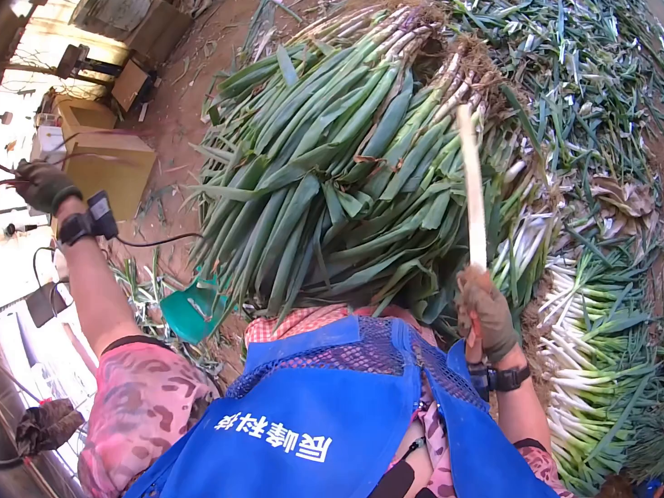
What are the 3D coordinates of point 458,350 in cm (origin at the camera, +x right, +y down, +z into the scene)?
(16.7, 13.6, 32.8)

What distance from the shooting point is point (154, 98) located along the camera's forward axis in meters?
1.34

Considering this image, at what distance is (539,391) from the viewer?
71.7 cm

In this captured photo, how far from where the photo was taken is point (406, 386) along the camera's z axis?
215 millimetres

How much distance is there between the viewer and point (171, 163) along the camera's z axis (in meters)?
1.39

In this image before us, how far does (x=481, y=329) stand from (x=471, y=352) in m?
0.04

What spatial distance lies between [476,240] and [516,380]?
0.23 meters

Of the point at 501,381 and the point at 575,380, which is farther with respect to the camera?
the point at 575,380

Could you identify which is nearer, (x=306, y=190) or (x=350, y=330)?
(x=350, y=330)

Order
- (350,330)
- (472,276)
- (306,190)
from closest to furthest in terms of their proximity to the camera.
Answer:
(350,330) → (472,276) → (306,190)

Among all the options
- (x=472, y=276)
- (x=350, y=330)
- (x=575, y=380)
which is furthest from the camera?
(x=575, y=380)

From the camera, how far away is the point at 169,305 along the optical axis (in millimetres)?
1141

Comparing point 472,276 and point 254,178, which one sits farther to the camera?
point 254,178

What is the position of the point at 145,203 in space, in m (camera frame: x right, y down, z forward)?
(-1.236, -0.303, 1.515)

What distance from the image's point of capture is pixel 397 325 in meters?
0.38

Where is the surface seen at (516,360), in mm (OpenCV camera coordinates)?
(273, 167, 324)

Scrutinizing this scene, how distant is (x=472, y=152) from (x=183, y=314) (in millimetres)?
1301

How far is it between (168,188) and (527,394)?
183.1 centimetres

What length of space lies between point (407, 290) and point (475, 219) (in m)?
0.38

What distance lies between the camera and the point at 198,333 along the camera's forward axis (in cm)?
118.6

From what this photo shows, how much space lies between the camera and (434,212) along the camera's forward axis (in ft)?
1.85

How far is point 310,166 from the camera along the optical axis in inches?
21.59

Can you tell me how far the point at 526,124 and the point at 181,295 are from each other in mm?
1623
